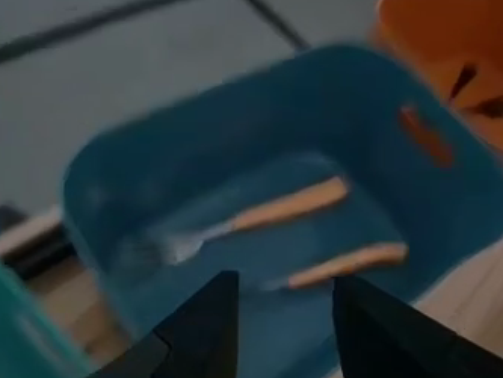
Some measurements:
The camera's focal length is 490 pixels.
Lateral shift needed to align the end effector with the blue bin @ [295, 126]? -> Right by 2.8 centimeters.
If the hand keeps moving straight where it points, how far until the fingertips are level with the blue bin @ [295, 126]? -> 32.0 centimeters.
